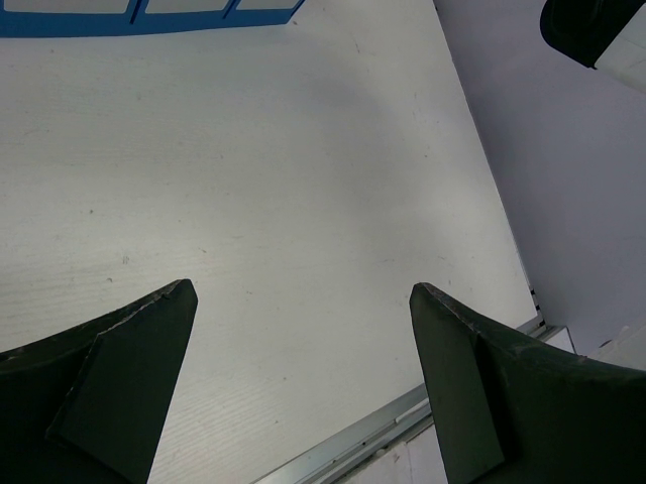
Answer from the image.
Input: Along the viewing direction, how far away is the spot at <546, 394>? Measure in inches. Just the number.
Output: 2.4
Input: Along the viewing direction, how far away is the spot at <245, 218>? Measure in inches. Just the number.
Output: 15.3
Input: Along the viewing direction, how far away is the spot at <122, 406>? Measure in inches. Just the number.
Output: 3.8
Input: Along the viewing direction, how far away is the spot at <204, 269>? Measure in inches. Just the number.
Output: 13.8
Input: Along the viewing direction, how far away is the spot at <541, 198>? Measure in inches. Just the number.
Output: 28.8
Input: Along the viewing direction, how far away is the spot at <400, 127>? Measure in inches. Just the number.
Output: 23.1
